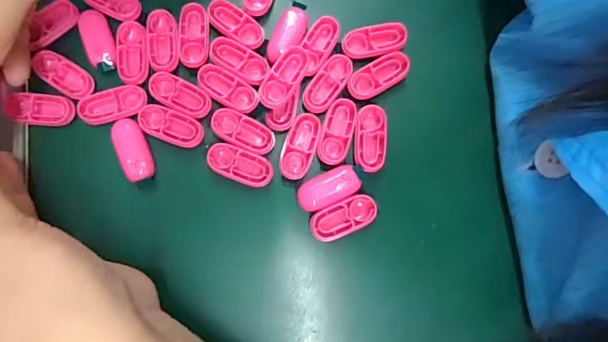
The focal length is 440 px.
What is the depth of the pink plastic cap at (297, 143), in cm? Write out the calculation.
Edge pixels: (312, 113), (288, 180)
Actual size ≈ 3.6 cm
Size in the image = √((312 - 288)² + (180 - 113)²) = 71 px
Depth = focal length · actual size / size in the image = 440 · 3.6 / 71 = 22.3 cm
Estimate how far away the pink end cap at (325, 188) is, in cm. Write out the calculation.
Edge pixels: (298, 203), (357, 174)
Actual size ≈ 3.3 cm
Size in the image = √((357 - 298)² + (203 - 174)²) = 66 px
Depth = focal length · actual size / size in the image = 440 · 3.3 / 66 = 22.0 cm
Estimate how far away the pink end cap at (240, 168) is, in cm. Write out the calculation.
Edge pixels: (206, 152), (273, 177)
Actual size ≈ 3.5 cm
Size in the image = √((273 - 206)² + (177 - 152)²) = 72 px
Depth = focal length · actual size / size in the image = 440 · 3.5 / 72 = 21.4 cm
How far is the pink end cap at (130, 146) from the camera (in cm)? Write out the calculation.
Edge pixels: (121, 119), (143, 180)
Actual size ≈ 3.3 cm
Size in the image = √((143 - 121)² + (180 - 119)²) = 65 px
Depth = focal length · actual size / size in the image = 440 · 3.3 / 65 = 22.3 cm
